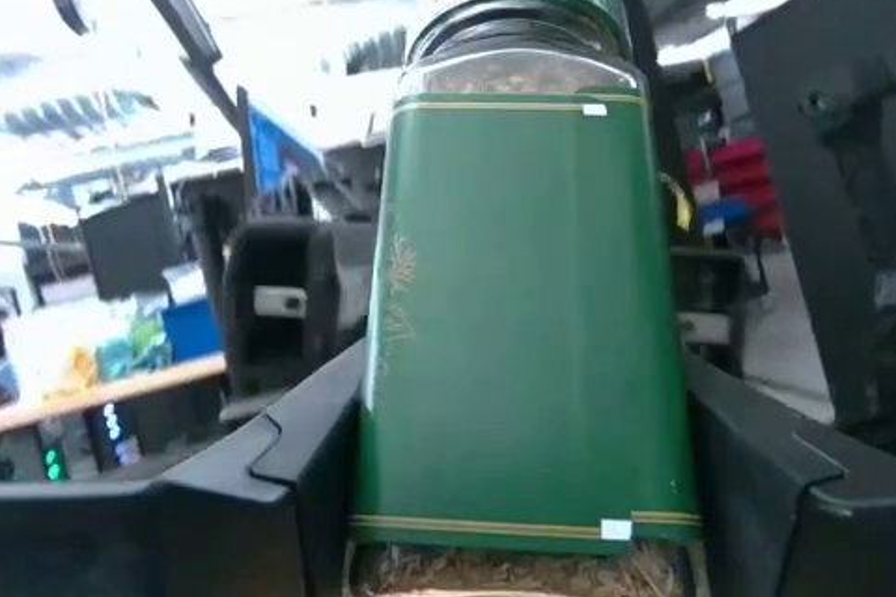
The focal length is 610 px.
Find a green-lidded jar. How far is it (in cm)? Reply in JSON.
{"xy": [527, 446], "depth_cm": 7.8}
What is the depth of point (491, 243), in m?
0.09
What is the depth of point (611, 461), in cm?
7.7
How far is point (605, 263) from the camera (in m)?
0.09
